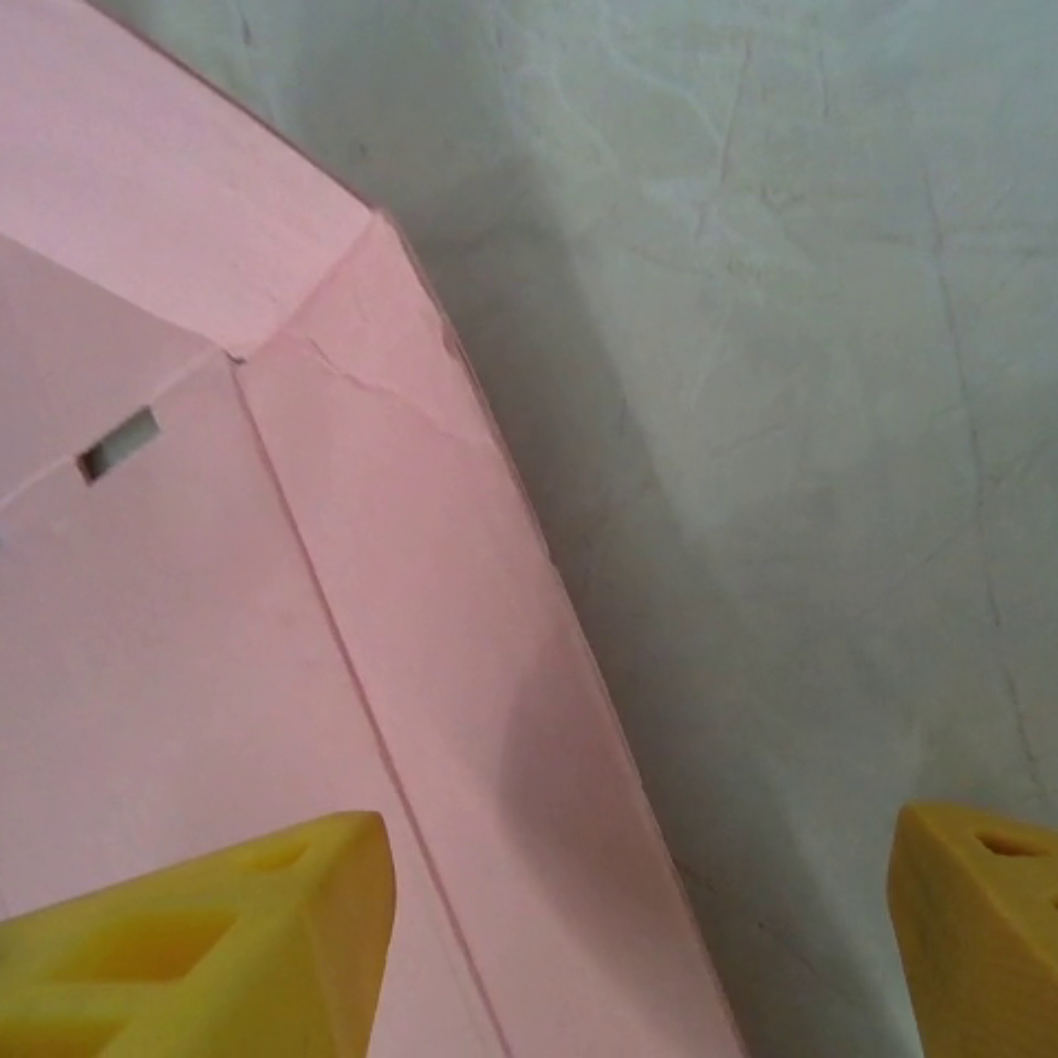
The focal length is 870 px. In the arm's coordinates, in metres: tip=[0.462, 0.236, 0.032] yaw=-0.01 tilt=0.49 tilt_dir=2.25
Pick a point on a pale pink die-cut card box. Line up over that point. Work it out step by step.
Pale pink die-cut card box: at (298, 616)
Where the gripper would land: (677, 805)
Offset right in the picture ≈ -0.057 m
Offset up in the picture ≈ 0.020 m
Picture right, in the arm's axes = (cos(yaw), sin(yaw)) = (cos(-0.01), sin(-0.01)) = (1.000, -0.010)
Picture up, in the arm's axes = (-sin(yaw), cos(yaw)) = (0.010, 1.000)
Move = offset right * picture right + offset up * picture up = -0.057 * (1.000, -0.010) + 0.020 * (0.010, 1.000) = (-0.057, 0.021) m
New position = tip + move = (0.462, 0.236) + (-0.057, 0.021) = (0.405, 0.257) m
Distance to move = sqrt((-0.057)^2 + 0.021^2) = 0.061 m
Lined up already (within 0.02 m)? 0.061 >= 0.02, so no
